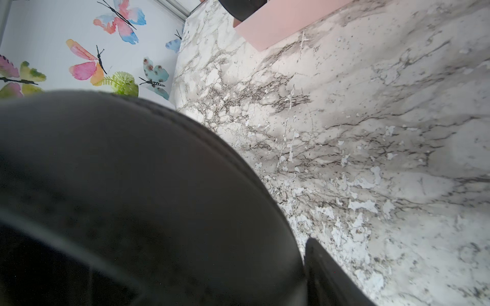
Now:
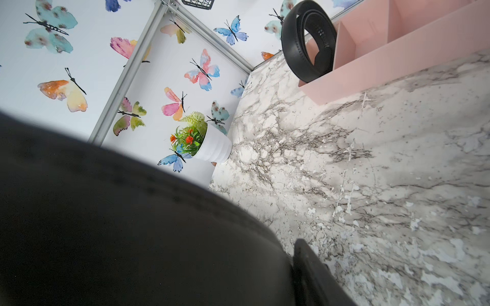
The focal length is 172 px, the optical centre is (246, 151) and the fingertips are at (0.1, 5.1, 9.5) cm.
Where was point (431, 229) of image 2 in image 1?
[357, 162]
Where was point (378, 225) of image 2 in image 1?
[315, 167]
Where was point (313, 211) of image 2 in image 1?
[259, 166]
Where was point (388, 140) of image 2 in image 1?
[323, 81]
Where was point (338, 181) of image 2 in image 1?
[280, 132]
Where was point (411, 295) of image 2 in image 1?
[340, 222]
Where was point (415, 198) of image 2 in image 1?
[345, 136]
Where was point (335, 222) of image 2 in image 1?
[279, 172]
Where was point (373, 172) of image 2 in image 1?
[311, 117]
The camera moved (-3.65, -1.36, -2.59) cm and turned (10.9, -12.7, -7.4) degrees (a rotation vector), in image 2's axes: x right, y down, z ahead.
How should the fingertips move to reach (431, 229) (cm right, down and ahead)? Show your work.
In image 1: (357, 162)
Lens distortion: small
Without the rotation = (357, 162) rotated by (-10.9, 12.7, 7.4) degrees = (423, 223)
Shift in x = 423 - 431 = -8 px, too small to triangulate
Estimated depth: about 18.5 cm
Right of the camera: about 20.1 cm
Down from the camera: about 7.9 cm
Offset = (right, down, depth) - fingertips = (20.1, 7.9, 18.5) - (0.1, 5.1, 9.5) = (20.0, 2.8, 9.0) cm
Between the fingers? no
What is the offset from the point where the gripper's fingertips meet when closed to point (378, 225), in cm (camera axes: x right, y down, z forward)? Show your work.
In image 1: (315, 167)
Lens distortion: small
Without the rotation = (315, 167) rotated by (-10.9, 12.7, 7.4) degrees = (363, 219)
Shift in x = 363 - 378 = -15 px
Pixels from centre = 363 - 246 = 117 px
Depth = (focal length * move right - pixels from centre * move ahead) / shift = (172 * (-3.65) - 117 * (-2.59)) / (-15) = (-627.8 - (-303.03)) / (-15) = -324.77 / (-15) = 21.7 cm
Right of the camera: about 16.7 cm
Down from the camera: about 8.7 cm
Offset = (right, down, depth) - fingertips = (16.7, 8.7, 21.7) - (0.1, 5.1, 9.5) = (16.6, 3.6, 12.2) cm
Between the fingers? no
